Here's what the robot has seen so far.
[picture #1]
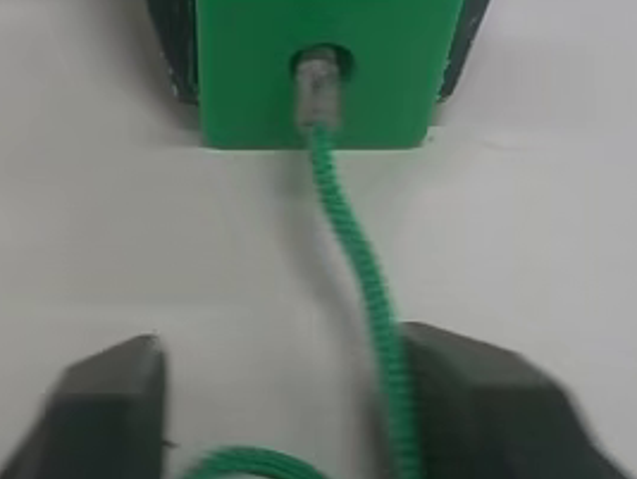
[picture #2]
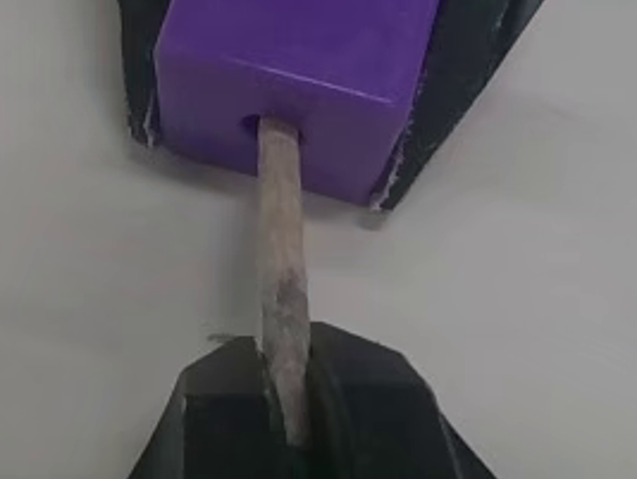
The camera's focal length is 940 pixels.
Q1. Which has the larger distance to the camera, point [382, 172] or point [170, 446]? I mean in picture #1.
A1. point [382, 172]

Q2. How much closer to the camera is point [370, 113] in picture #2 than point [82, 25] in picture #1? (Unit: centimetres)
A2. 2.3

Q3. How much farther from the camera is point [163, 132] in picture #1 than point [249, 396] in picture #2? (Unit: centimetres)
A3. 4.7

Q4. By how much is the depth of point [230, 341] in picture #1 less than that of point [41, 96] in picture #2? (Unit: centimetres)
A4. 2.1

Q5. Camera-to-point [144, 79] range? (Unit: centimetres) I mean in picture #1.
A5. 12.6

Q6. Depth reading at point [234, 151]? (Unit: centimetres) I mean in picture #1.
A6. 12.1

